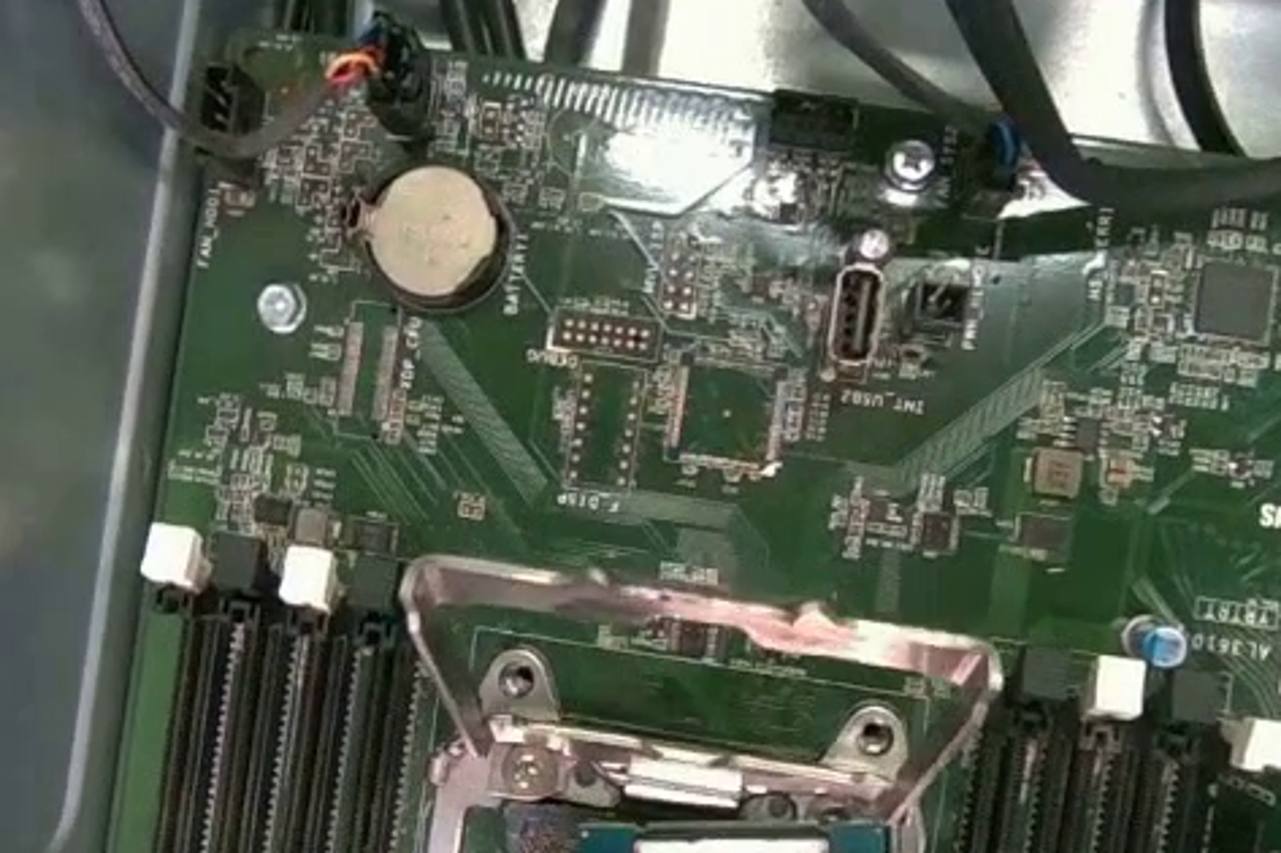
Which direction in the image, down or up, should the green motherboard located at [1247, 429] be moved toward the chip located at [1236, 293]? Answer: up
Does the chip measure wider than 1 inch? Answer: No
